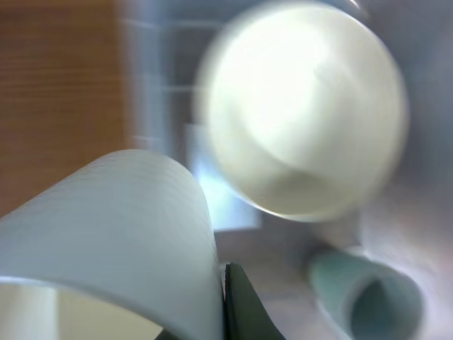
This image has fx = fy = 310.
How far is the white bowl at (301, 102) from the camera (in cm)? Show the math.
True span ≈ 20.5 cm
Edges: (212, 154), (395, 63)
Apparent span = √((395 − 212)² + (154 − 63)²) = 204 px
Depth = focal length × true span ÷ apparent span = 310 × 20.5 ÷ 204 = 31.2 cm
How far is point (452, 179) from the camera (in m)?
0.405
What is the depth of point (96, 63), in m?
0.342
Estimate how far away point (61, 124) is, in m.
0.339
